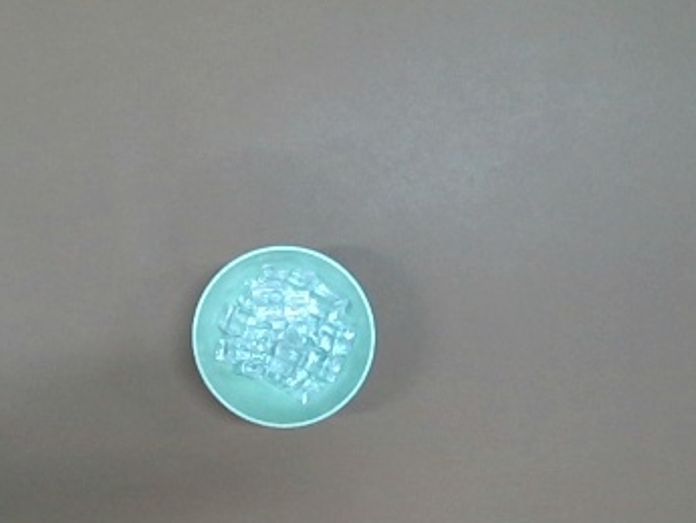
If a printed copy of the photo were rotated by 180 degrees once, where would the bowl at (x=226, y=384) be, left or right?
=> right
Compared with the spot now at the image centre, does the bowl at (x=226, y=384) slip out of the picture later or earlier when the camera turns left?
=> later
